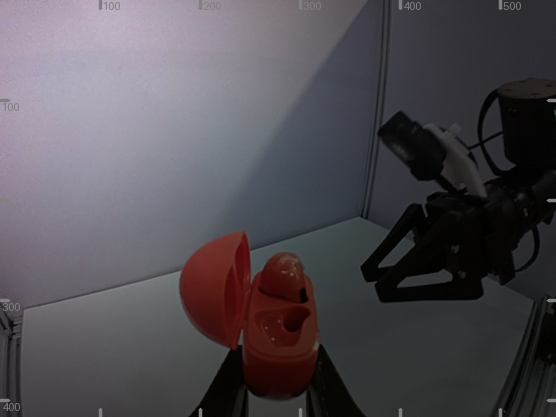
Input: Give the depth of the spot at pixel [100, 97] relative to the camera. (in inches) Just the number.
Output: 18.4
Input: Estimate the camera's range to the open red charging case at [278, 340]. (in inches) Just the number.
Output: 2.8
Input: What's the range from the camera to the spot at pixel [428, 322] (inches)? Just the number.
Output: 21.8
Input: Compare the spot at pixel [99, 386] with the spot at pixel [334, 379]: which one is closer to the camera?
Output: spot at pixel [334, 379]
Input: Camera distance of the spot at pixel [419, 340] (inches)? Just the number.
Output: 20.0
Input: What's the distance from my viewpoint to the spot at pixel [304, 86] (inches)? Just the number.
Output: 29.9
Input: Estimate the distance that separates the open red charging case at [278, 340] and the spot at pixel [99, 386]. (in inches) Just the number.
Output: 18.8
